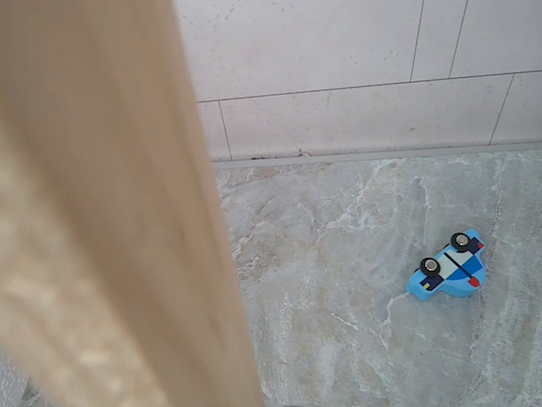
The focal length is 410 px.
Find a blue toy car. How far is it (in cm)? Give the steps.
Position in the image: (453, 273)
Edges: (419, 298), (484, 247)
Size in pixels = sqrt((484 - 419)**2 + (298 - 247)**2) = 83 px
Physical size ~ 7.6 cm
Distance from the camera = focal length * physical size / size in pixels = 410 * 7.6 / 83 = 37.5 cm
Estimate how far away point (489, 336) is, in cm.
34.4
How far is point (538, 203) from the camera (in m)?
0.407
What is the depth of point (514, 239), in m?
0.390
